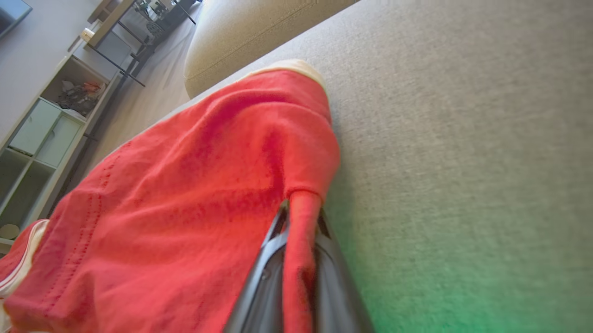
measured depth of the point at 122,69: 216.5 cm
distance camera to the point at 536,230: 7.2 cm
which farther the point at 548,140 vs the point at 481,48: The point at 481,48
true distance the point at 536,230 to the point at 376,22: 16.0 cm
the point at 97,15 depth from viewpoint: 207.5 cm
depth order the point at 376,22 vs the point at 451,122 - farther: The point at 376,22
